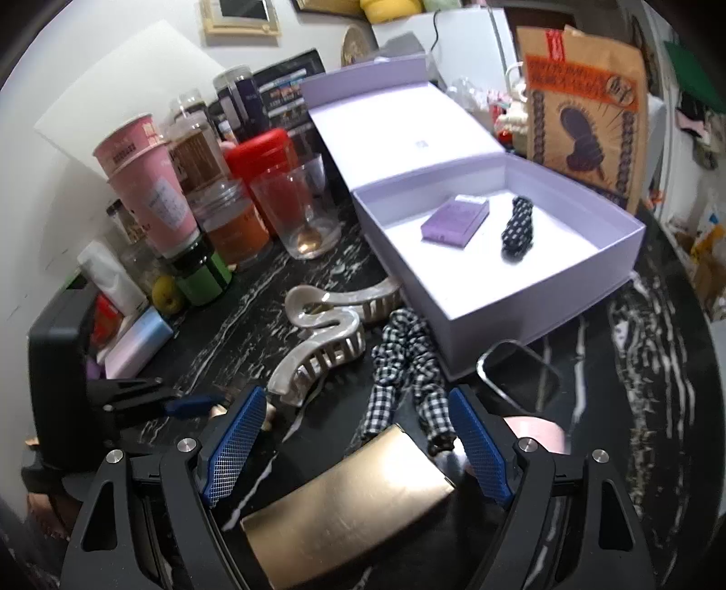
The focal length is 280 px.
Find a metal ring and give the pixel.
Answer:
(517, 372)

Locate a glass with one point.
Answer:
(300,204)

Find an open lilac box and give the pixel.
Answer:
(536, 291)

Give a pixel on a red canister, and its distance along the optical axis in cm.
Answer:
[263,154], 31.7 cm

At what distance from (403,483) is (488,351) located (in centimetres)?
9.9

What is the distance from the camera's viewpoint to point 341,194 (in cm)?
45.7

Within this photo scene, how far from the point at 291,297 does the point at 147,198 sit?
217 millimetres

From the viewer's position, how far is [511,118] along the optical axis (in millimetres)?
367

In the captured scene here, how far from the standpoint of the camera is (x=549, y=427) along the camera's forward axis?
0.304ft

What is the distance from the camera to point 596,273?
0.147 metres

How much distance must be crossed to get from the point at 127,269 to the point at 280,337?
0.318m

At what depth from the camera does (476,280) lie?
228 millimetres

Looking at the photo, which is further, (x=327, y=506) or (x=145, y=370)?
(x=145, y=370)

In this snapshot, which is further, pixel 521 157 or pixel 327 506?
pixel 521 157

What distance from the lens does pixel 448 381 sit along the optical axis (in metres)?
0.174

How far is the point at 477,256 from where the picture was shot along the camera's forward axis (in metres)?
0.249

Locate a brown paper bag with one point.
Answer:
(586,105)

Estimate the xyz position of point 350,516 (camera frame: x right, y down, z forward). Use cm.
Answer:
(-0.3, 9.1, 9.9)

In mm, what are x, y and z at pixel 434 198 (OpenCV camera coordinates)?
(96, -139, 321)

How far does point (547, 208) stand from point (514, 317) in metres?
0.218

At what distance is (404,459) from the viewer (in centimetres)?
11.3

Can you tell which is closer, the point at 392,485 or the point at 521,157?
the point at 392,485

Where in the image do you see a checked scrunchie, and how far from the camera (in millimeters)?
(409, 368), 183 millimeters
